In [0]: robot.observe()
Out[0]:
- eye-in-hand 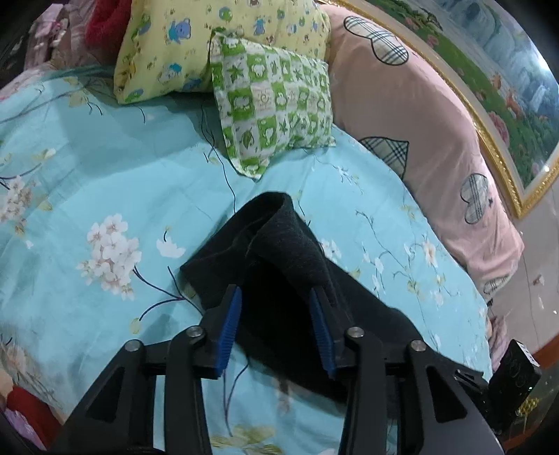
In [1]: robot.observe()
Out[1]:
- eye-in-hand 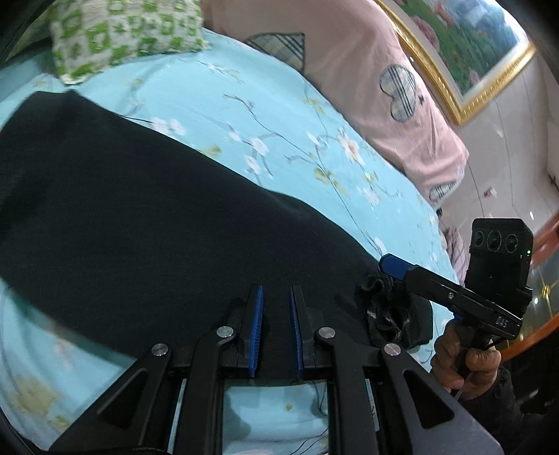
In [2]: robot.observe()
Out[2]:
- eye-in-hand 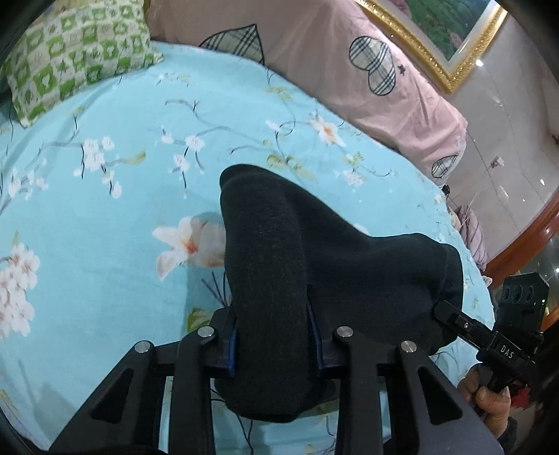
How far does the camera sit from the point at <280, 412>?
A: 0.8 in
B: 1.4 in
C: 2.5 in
C

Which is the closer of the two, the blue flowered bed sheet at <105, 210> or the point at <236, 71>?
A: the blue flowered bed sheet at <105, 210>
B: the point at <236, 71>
A

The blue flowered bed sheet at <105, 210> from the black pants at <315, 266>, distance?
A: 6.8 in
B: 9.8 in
A

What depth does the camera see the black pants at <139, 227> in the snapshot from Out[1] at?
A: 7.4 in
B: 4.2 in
B

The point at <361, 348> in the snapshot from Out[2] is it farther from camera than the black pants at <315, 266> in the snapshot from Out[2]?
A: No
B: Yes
A

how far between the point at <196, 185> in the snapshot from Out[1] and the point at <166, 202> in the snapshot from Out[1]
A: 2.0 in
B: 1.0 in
B

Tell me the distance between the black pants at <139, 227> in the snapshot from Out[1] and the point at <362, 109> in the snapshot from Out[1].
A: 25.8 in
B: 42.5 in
A

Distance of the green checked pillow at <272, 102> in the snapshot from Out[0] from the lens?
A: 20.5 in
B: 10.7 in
B

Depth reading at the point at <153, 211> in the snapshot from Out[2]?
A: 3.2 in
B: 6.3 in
B

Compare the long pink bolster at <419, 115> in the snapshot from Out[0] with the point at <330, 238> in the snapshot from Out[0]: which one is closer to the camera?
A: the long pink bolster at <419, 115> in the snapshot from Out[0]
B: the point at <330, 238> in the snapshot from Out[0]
B

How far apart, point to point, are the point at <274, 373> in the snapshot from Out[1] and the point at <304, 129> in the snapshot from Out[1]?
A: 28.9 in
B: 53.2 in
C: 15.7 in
C

